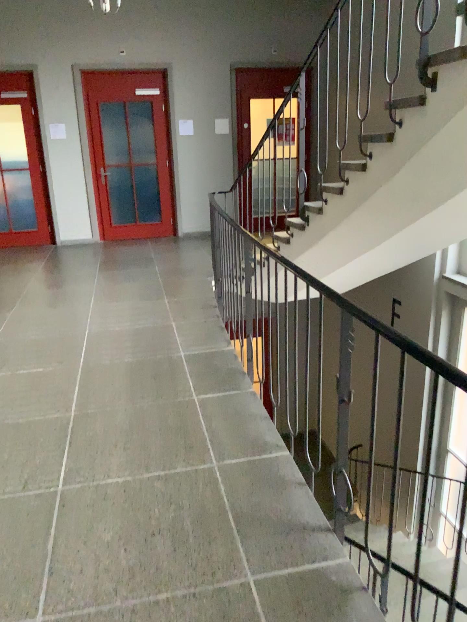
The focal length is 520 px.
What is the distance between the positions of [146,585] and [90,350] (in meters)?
2.28

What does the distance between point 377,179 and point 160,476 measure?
1.99m

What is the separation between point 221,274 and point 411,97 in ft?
5.22

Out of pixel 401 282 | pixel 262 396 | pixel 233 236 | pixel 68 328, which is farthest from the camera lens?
pixel 401 282

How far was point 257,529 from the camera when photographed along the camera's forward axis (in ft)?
6.54

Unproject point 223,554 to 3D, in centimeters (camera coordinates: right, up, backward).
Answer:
(-3, -91, -188)

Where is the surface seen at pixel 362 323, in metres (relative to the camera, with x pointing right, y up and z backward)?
(0.43, -0.06, -1.73)

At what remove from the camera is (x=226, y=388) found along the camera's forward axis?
124 inches

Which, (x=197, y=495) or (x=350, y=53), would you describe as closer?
(x=197, y=495)

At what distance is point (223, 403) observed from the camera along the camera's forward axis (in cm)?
298

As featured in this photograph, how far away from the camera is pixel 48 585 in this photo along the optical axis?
1.75 metres

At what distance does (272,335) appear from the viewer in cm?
268

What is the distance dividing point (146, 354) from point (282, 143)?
6.67 feet

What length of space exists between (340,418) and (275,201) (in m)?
2.88

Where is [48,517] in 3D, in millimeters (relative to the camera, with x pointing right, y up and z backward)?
(-737, -857, -2080)

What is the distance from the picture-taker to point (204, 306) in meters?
4.72

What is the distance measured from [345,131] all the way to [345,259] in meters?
1.20

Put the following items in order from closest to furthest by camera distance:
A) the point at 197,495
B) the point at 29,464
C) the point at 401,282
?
1. the point at 197,495
2. the point at 29,464
3. the point at 401,282

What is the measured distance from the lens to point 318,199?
3.67m

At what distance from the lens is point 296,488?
7.30ft

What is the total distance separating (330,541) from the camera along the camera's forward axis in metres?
1.92

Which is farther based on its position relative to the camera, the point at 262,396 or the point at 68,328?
the point at 68,328
